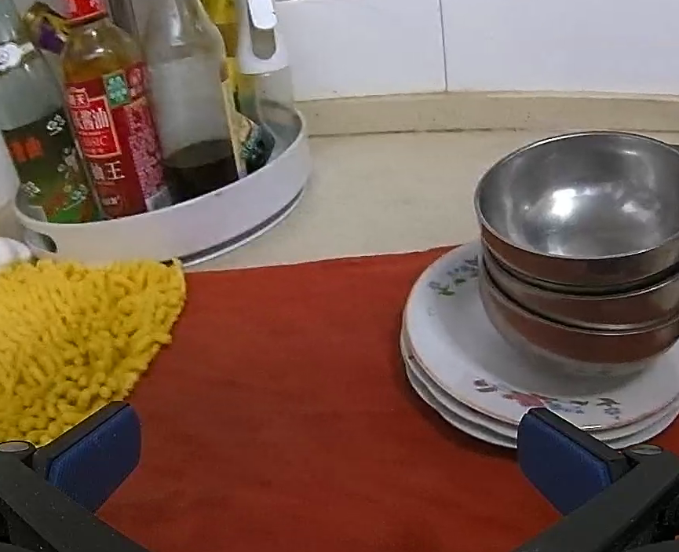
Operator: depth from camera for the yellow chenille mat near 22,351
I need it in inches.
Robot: 14 in.
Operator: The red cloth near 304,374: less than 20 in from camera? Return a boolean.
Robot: True
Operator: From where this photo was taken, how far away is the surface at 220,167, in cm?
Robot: 44 cm.
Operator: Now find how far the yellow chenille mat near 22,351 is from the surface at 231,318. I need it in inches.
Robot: 6 in.
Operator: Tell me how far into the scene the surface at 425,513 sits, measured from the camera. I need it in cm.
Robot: 25 cm.
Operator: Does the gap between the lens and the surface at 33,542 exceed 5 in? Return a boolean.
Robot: False
